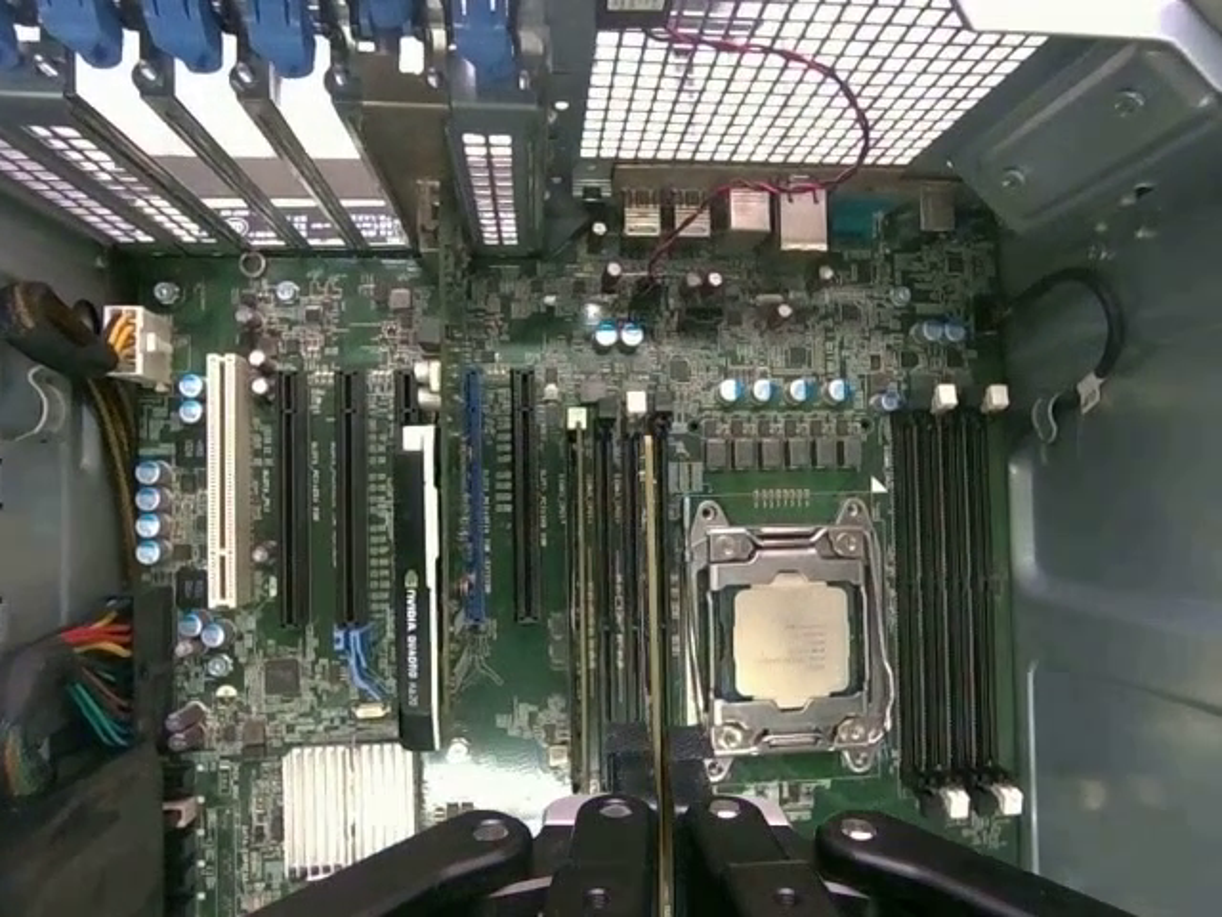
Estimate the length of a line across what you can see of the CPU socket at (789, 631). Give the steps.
True span ≈ 8.3 cm
Endpoints: (788, 527), (791, 752)
Apparent span = √((791 − 788)² + (752 − 527)²) = 225 px
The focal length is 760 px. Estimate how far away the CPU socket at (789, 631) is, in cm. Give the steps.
Depth = focal length × true span ÷ apparent span = 760 × 8.3 ÷ 225 = 28.0 cm
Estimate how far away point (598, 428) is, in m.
0.272
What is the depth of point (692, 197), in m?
0.266
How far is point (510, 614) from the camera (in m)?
0.273
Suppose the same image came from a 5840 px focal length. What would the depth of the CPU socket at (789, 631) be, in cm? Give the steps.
Depth = focal length × true span ÷ apparent span = 5840 × 8.3 ÷ 225 = 215.4 cm
